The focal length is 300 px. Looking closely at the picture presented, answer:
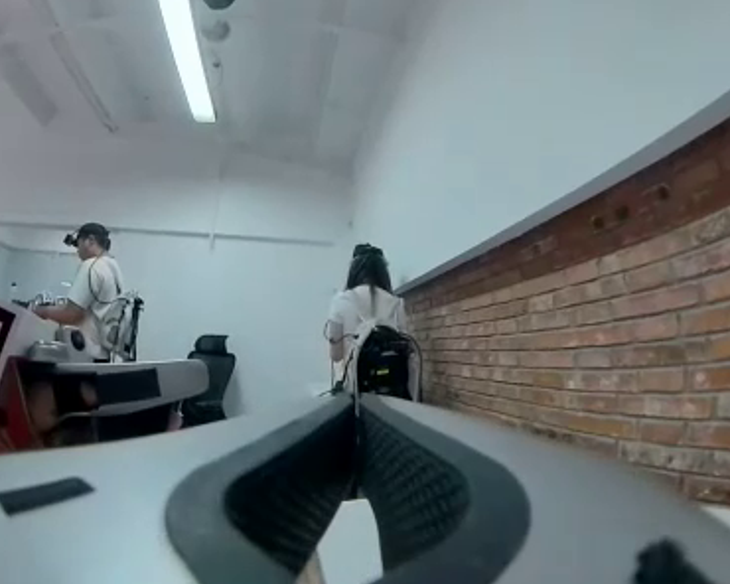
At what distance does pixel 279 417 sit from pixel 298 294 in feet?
9.59

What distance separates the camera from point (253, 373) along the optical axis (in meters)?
2.71

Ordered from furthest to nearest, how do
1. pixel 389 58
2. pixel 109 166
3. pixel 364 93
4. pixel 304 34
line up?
pixel 109 166 > pixel 364 93 > pixel 389 58 > pixel 304 34

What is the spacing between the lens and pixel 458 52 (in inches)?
41.86

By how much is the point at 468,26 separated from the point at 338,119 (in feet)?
6.14

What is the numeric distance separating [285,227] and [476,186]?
2.37 m

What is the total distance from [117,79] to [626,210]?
392.5 centimetres

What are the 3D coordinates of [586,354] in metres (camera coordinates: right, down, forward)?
(0.626, 0.192, 0.735)

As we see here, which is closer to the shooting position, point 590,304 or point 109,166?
point 590,304

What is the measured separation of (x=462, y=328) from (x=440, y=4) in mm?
1736

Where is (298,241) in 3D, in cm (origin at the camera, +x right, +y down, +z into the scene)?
(-69.9, -52.4, 303.2)

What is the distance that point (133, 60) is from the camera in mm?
1781

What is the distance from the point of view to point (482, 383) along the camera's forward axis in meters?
1.22

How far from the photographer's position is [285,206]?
305.1 cm

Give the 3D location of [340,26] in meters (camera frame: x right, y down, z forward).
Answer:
(-0.168, -1.894, 1.617)

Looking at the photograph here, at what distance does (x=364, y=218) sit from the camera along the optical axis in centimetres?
272.4

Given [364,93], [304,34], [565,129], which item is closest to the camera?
[565,129]

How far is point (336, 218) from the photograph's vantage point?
10.446 ft

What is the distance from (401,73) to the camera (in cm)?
176.2

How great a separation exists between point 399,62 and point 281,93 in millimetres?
1158

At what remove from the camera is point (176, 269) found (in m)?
2.65

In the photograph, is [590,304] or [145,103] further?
[145,103]
